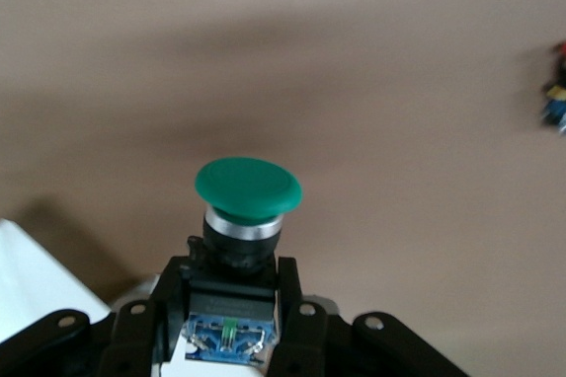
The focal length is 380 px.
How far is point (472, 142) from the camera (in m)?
0.371
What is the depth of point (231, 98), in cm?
36.3
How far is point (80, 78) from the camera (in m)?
0.360
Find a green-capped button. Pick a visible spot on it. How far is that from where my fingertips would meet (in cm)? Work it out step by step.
Where the fingertips would meet: pixel (235, 280), depth ~ 16.4 cm
Green-capped button: pixel (252, 189), depth ~ 13.6 cm
Ahead = object depth - fingertip depth = 13.6 - 16.4 = -2.8 cm
Right of the fingertips ~ 0.8 cm
Down from the fingertips ~ -4.3 cm
Total distance = sqrt(ahead**2 + right**2 + down**2) = sqrt((-2.8)**2 + 0.8**2 + (-4.3)**2) = 5.2 cm
